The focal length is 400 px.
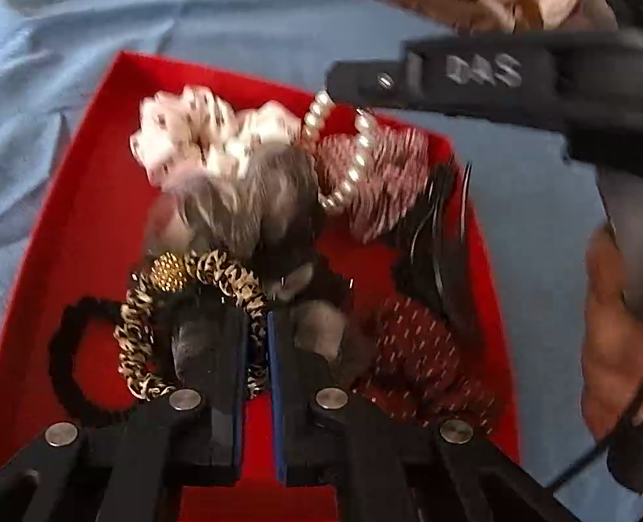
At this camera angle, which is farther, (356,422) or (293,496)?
(293,496)

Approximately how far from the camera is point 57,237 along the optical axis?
15.3cm

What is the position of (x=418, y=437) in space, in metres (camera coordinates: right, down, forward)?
(0.021, 0.037, 0.076)

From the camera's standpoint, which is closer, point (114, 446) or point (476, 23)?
point (114, 446)

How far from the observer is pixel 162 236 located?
144 mm

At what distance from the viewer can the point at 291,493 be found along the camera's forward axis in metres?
0.155

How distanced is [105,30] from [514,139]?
0.421 metres

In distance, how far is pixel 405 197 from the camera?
0.746ft

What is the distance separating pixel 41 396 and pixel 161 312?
0.070 metres

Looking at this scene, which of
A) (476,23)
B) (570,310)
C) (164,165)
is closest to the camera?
(164,165)

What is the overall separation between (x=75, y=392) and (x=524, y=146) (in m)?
0.467

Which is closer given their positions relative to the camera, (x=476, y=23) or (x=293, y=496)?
(x=293, y=496)

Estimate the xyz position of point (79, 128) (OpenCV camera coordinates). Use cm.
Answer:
(-11.4, -6.2, 15.7)

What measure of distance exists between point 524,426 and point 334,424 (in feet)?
0.707

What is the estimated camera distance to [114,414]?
13.7 centimetres

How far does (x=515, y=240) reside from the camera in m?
0.315

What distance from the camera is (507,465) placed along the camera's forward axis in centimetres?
6.5

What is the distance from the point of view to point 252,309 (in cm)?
12.6

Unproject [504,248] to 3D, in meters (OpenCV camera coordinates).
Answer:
(0.150, -0.007, 0.302)

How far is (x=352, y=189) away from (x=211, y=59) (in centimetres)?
15.7

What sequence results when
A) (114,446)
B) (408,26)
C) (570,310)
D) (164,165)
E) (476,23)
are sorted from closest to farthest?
(114,446) → (164,165) → (570,310) → (408,26) → (476,23)

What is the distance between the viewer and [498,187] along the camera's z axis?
34.0cm

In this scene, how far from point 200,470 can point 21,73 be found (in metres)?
0.272
